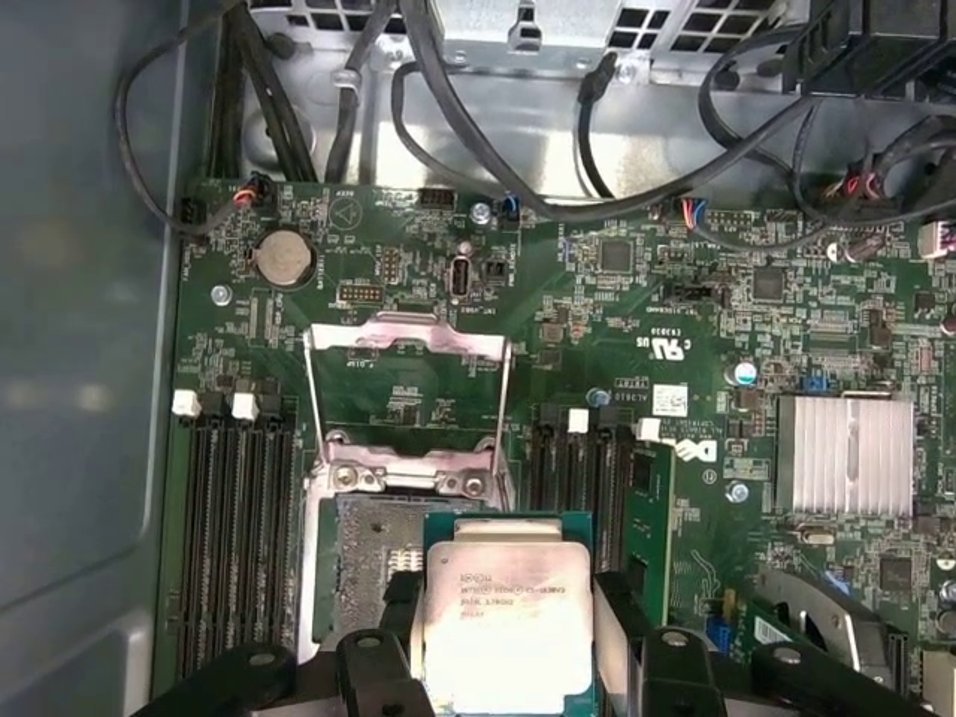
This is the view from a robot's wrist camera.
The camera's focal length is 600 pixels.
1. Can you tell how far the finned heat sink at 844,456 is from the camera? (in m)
Roughly 0.208 m.
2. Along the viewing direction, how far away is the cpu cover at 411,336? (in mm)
218 mm.
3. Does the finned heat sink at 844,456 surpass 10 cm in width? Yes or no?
no
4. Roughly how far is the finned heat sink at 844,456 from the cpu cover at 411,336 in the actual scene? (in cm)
About 16.0 cm apart.
